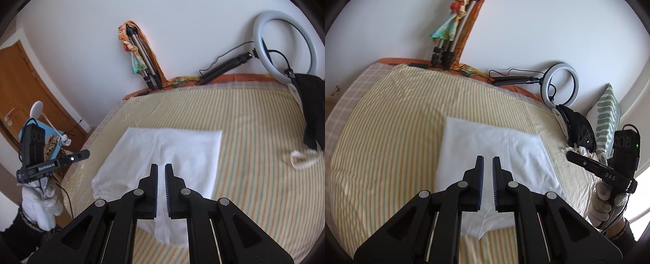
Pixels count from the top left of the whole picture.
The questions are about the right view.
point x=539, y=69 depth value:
18.4 in
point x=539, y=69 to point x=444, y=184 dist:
21.3 in
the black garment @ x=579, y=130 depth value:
15.6 in
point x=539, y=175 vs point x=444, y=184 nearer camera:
Point x=444, y=184
